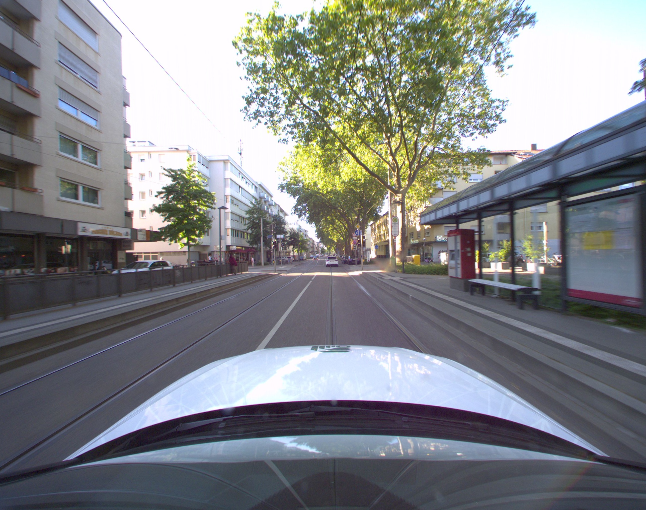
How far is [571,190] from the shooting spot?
458cm

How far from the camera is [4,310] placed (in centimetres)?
536

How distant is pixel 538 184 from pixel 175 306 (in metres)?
8.90

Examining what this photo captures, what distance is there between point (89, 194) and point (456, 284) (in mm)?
23023

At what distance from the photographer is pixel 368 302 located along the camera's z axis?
792 cm

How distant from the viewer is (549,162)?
3.49 metres

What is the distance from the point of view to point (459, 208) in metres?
5.97

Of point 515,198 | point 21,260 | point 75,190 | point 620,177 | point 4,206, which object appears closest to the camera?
point 620,177

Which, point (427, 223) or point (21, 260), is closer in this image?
point (427, 223)

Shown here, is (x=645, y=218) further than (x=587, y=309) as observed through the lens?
No

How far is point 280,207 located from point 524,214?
61.8 m

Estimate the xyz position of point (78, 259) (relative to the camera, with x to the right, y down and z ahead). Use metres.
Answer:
(-18.12, 0.39, 17.62)

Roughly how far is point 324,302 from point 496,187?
5512mm

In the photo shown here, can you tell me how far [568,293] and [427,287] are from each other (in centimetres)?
408

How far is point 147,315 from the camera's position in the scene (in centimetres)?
612

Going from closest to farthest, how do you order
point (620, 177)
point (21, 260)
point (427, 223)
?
point (620, 177) < point (427, 223) < point (21, 260)

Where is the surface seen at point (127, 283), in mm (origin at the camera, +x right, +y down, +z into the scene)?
(-7123, 1037, 8604)

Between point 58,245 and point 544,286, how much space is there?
26252mm

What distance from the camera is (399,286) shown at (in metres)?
8.88

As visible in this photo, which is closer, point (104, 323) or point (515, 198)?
point (104, 323)

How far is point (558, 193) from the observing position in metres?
4.77

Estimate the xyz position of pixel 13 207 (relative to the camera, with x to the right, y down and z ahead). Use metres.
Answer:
(-15.74, -2.30, 12.11)

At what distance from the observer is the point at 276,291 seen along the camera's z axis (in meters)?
10.6
